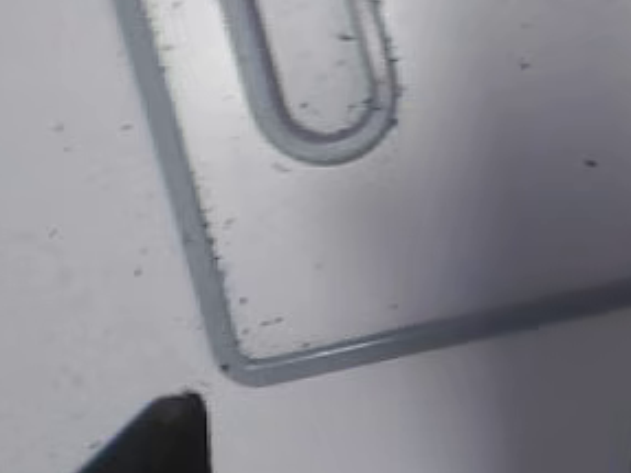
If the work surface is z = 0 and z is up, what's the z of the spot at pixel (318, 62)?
0.0 cm
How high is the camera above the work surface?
29.4 cm
